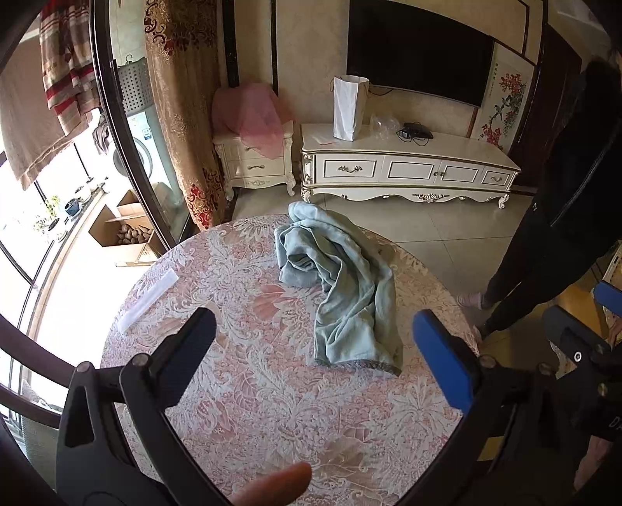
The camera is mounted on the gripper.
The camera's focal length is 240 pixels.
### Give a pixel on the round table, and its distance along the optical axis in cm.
column 248, row 393, 30.5 centimetres

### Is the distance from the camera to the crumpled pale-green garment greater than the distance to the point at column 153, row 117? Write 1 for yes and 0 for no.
0

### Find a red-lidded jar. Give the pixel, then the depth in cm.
This image doesn't seem to have a red-lidded jar in it.

